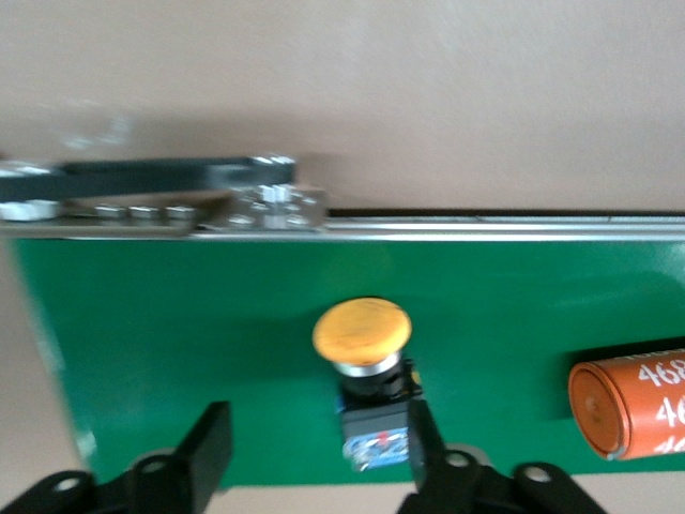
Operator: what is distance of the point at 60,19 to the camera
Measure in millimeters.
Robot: About 198 millimeters from the camera.
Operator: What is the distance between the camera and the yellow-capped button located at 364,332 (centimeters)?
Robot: Somewhere near 18 centimeters.
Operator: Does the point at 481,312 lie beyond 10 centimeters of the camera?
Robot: Yep
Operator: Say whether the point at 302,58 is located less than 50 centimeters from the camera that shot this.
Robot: Yep
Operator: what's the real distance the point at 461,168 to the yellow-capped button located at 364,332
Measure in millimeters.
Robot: Straight line: 117 millimeters.
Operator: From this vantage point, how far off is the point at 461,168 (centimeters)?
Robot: 24 centimeters or so.
